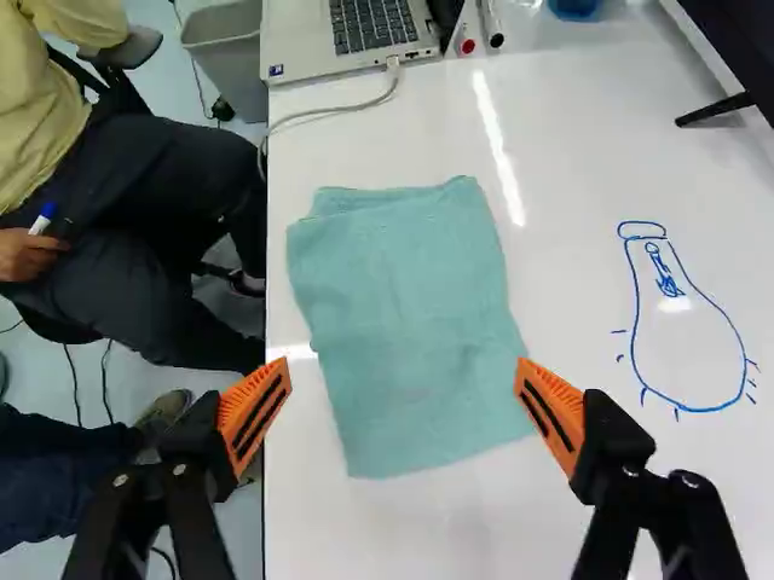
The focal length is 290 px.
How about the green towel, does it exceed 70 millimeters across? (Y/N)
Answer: Y.
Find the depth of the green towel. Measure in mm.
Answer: 240
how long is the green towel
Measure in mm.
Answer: 243
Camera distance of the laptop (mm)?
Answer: 361
